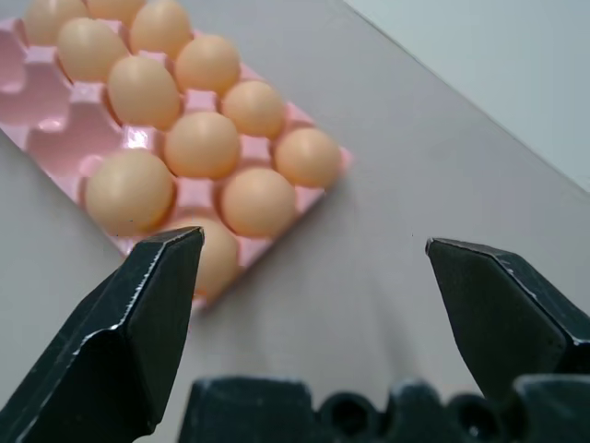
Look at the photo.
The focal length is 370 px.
In the real scene, the spot at (96, 101) and the spot at (38, 139) are separated by 3.8 centimetres, point to point.
In the real scene, the spot at (165, 114) and the spot at (257, 144) are separated by 5.8 centimetres, point to point.
In the real scene, the spot at (233, 245) and the spot at (368, 315) are separated by 8.3 centimetres, point to point.
The distance from the camera to the spot at (165, 114) is 21.5 centimetres.
In camera coordinates, the spot at (257, 144) has a depth of 21.5 centimetres.
From where the picture was taken, the spot at (91, 117) is about 20.8 centimetres away.
Of the spot at (96, 101) and the spot at (233, 245), the one nearer the lens is the spot at (233, 245).
The estimated depth of the spot at (368, 315) from the camera is 19.9 centimetres.
